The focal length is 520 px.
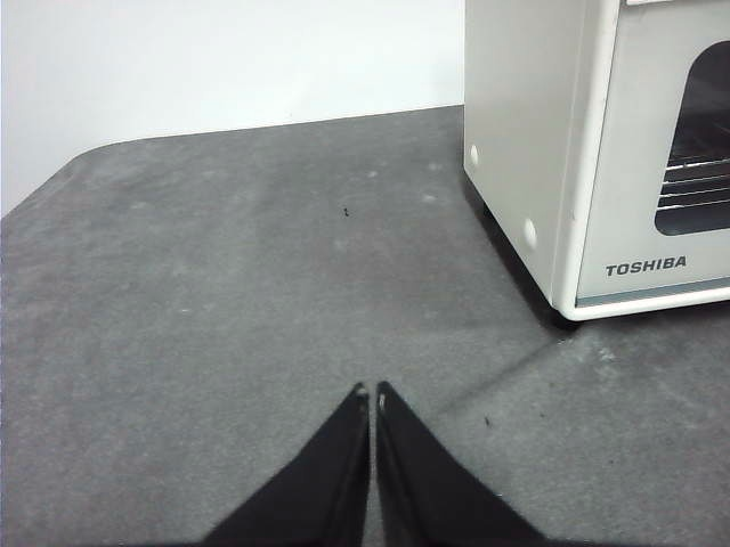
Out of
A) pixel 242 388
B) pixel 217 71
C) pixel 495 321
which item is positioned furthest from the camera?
pixel 217 71

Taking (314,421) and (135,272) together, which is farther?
(135,272)

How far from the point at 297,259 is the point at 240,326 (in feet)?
0.274

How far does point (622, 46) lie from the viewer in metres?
0.195

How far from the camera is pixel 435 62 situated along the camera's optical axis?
660 millimetres

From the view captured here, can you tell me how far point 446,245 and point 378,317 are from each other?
9.7 centimetres

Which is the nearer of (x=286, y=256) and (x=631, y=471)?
(x=631, y=471)

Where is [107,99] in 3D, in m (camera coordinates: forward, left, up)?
(0.657, 0.335, 0.221)

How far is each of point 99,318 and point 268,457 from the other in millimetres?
186

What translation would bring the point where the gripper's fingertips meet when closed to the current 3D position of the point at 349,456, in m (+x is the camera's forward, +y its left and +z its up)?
(-0.048, 0.004, -0.003)

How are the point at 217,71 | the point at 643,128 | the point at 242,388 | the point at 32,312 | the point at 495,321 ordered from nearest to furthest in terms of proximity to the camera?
the point at 643,128 < the point at 242,388 < the point at 495,321 < the point at 32,312 < the point at 217,71

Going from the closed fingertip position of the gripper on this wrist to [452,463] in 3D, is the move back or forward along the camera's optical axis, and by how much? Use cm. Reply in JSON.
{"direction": "back", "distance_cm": 4.9}

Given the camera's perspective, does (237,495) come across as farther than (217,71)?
No

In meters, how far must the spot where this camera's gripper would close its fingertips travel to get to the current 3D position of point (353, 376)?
0.160

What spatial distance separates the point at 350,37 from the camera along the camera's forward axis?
2.088 feet

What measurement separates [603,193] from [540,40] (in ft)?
0.259

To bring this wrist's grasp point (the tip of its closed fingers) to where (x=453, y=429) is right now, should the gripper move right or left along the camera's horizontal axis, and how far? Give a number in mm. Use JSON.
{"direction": "right", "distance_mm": 39}

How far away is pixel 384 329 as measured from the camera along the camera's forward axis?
0.320 metres

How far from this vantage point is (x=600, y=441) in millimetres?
240

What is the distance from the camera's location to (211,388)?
293 millimetres

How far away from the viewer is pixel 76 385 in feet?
1.000

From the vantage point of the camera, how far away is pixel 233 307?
0.356 meters

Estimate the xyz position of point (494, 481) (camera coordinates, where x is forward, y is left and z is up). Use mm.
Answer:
(228, -53, -91)

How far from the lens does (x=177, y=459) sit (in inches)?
9.98

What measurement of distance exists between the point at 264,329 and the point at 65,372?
12.0cm

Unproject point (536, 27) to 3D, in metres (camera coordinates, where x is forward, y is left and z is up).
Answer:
(0.245, -0.077, 0.116)

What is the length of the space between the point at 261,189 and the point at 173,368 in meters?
0.253
